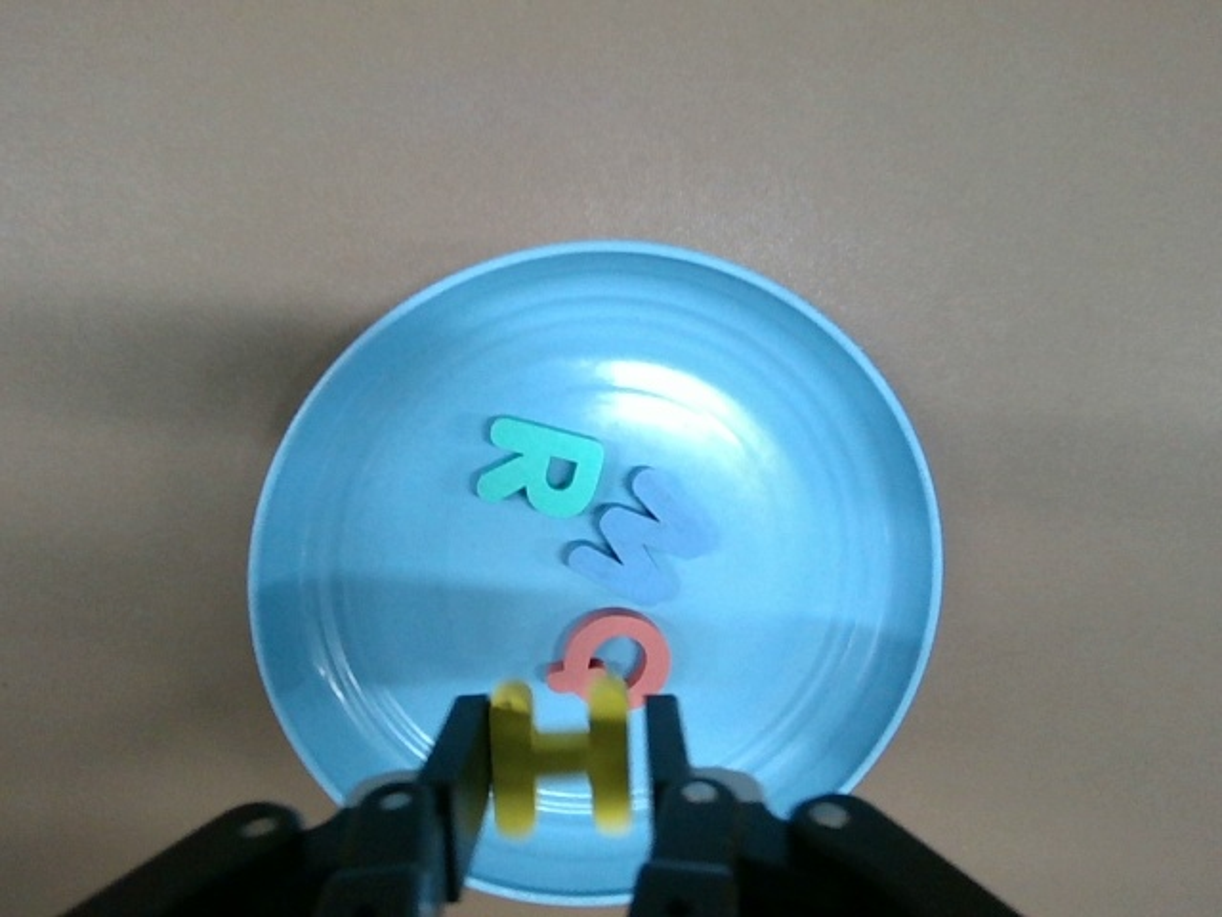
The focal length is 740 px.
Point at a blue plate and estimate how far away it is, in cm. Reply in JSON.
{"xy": [409, 593], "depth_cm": 22.3}
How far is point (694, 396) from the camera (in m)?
0.222
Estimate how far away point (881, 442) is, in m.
0.217
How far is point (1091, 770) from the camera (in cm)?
26.5
